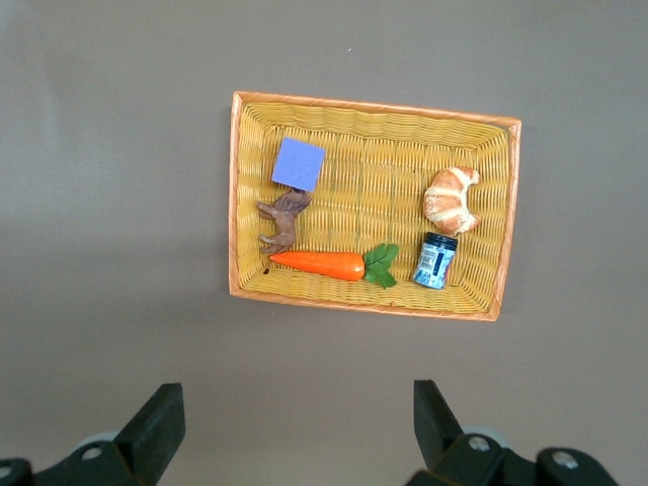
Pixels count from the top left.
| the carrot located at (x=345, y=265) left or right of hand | right |
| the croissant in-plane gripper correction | 18.2 cm right, 7.0 cm up |
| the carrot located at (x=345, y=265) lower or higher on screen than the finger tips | higher |
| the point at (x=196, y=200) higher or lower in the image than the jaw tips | higher |
